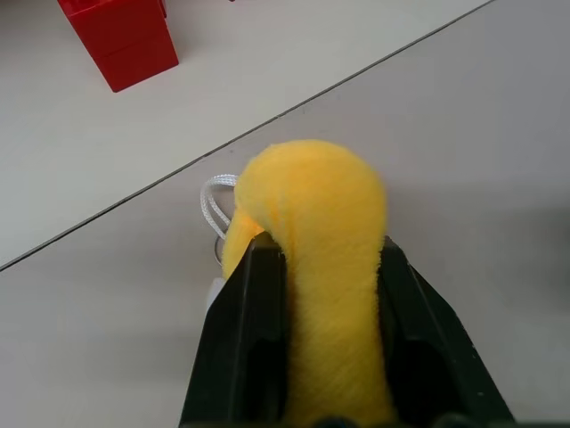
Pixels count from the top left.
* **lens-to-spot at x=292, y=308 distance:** 7.0 centimeters
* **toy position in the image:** x=312, y=233
